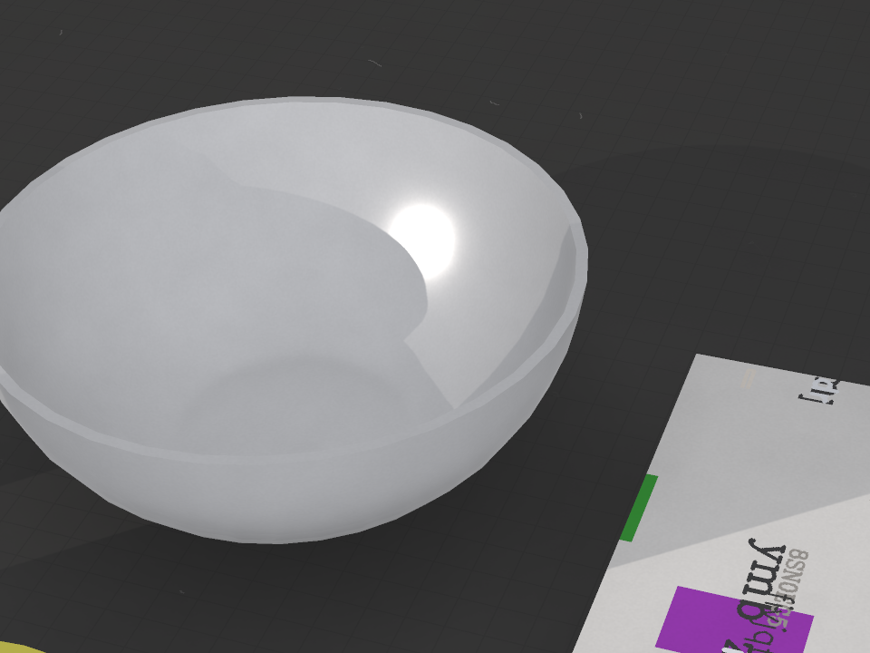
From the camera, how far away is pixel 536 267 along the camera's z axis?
0.569m

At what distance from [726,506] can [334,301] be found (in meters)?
0.148

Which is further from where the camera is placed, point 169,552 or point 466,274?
point 466,274

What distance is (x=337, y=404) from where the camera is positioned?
1.908 feet

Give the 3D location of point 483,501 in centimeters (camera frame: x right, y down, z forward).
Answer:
(1.3, 4.6, 55.4)

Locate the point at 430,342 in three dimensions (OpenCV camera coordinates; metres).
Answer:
(-0.001, 0.004, 0.593)

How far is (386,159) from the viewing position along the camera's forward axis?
0.602 m

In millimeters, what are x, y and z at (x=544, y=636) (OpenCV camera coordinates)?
(26, 75, 516)

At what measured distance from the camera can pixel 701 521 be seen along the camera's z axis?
1.652 feet

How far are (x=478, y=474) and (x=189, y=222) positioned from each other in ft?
0.374

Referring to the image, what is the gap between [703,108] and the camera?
703mm

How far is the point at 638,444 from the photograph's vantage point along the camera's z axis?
1.870 feet

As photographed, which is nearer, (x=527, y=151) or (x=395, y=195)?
(x=395, y=195)

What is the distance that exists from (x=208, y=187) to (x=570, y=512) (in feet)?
0.470

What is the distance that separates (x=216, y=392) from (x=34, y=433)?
0.089 meters

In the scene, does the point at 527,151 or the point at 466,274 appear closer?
the point at 466,274

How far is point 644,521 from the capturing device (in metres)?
0.504

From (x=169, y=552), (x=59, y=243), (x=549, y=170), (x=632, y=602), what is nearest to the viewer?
(x=632, y=602)

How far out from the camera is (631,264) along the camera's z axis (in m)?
0.635

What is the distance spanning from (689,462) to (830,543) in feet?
0.138

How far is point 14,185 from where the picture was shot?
0.680 meters

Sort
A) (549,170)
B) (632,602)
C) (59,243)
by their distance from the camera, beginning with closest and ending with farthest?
1. (632,602)
2. (59,243)
3. (549,170)
